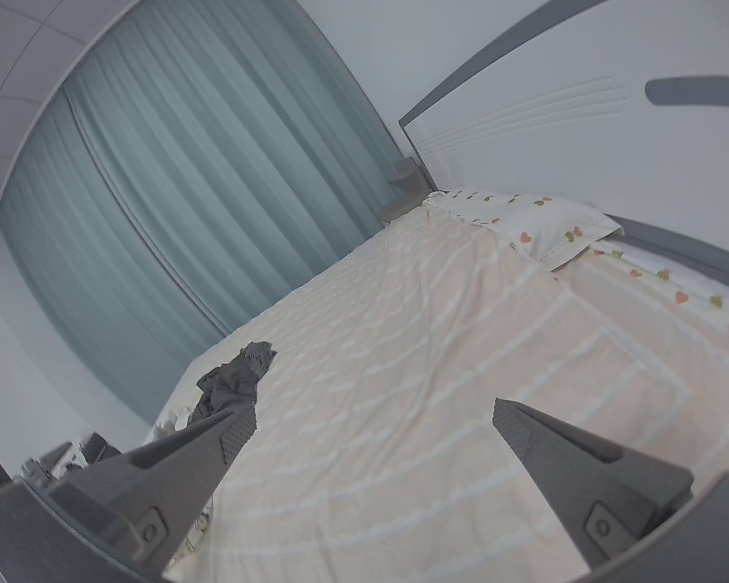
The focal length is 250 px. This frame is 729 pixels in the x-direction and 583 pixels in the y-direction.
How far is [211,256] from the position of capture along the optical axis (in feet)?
5.064

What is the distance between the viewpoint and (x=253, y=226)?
5.009 feet

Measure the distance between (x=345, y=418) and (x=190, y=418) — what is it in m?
0.580

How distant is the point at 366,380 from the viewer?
20.10 inches

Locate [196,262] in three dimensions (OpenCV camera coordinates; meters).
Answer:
(-1.155, -0.191, 1.536)

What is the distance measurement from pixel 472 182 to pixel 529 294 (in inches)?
27.33

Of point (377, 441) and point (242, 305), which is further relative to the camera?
point (242, 305)

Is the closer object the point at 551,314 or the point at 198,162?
the point at 551,314

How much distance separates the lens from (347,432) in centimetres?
42.6

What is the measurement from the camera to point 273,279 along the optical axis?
1.681 metres

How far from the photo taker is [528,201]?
0.486 meters

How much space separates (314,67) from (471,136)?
1215mm

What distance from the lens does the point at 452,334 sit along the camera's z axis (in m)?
0.423

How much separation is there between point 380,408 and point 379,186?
1513 millimetres

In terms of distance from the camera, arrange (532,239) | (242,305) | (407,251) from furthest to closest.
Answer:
(242,305), (407,251), (532,239)

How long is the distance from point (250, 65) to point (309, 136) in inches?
24.28

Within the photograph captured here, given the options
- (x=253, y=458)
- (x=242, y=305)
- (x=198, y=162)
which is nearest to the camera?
(x=253, y=458)

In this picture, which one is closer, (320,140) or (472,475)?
(472,475)

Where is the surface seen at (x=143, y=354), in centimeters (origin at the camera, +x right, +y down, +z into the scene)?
(-185.2, 54.5, 167.3)

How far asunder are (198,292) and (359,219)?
1.259 meters

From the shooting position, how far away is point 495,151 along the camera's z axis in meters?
0.645

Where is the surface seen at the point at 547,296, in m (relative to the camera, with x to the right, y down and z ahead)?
(0.293, 0.010, 0.349)

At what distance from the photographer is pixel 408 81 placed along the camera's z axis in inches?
32.57
